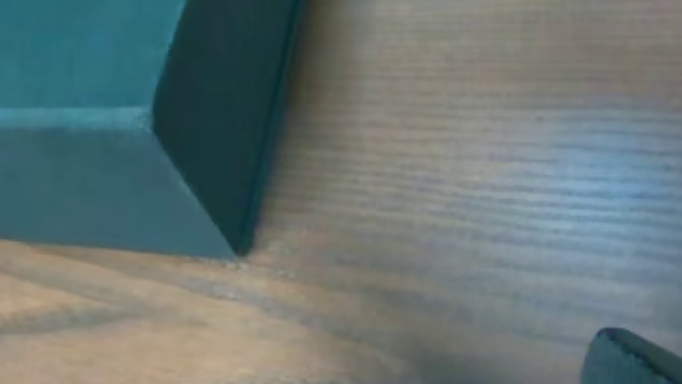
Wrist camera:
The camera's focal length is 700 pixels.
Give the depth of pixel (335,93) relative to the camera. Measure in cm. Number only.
26.6
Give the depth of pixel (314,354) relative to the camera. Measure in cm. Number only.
21.7
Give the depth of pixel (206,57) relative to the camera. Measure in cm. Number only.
19.9
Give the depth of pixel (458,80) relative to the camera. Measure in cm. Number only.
25.8
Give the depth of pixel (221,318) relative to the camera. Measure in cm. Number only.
22.9
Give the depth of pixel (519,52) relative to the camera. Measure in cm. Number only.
25.8
